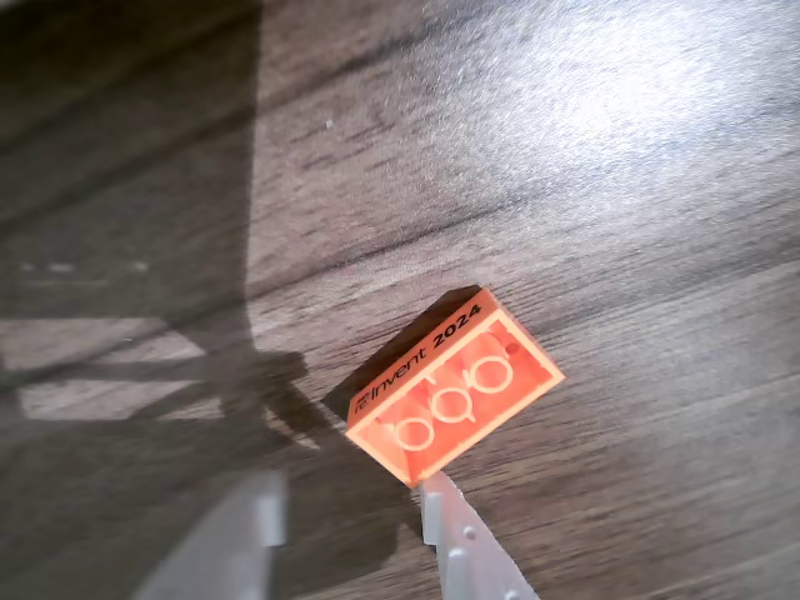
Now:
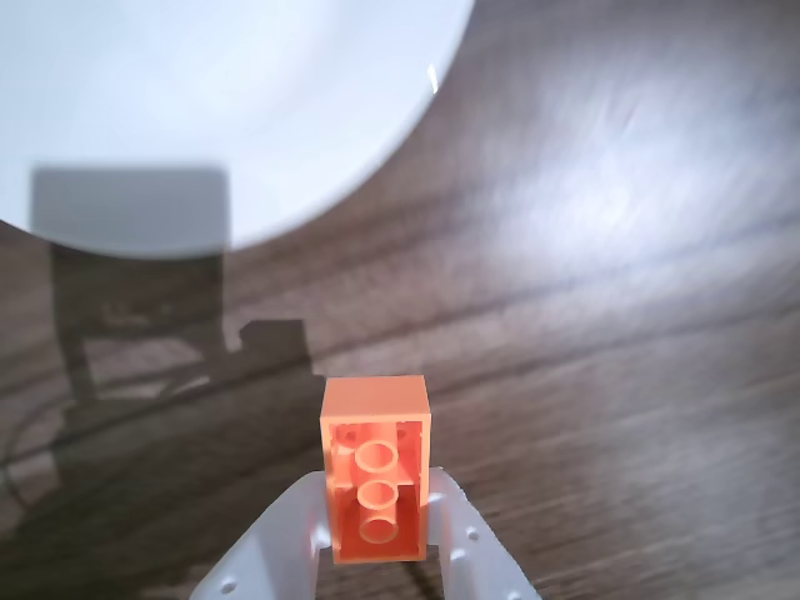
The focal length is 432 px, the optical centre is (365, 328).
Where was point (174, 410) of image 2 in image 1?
[58, 395]
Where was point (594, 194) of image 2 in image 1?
out of view
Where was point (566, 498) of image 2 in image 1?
[718, 487]
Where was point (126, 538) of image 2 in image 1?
[36, 577]
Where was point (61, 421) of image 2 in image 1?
out of view
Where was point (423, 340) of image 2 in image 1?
[493, 244]
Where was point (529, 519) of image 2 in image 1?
[654, 520]
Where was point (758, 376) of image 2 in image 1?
out of view
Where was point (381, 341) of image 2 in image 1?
[415, 251]
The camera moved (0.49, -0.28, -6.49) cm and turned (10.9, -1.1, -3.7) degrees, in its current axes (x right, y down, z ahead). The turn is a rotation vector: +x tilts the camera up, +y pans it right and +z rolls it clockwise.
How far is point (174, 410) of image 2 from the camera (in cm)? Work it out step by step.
Match in image 1: (58, 395)
Lens distortion: small
With the camera's turn undone = (58, 395) rotated by (-10.9, 1.1, 3.7) degrees = (51, 460)
Shift in x = 51 - 174 = -123 px
Pixels from centre = 51 - 365 = -314 px
Depth = (focal length * move right - pixels from centre * move ahead) / shift = (432 * 0.49 - (-314) * (-6.49)) / (-123) = (211.68 - 2037.86) / (-123) = -1826.18 / (-123) = 14.8 cm
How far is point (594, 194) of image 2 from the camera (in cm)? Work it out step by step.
Match in image 1: out of view, so can't triangulate
Depth by eye ≈ 12.9 cm
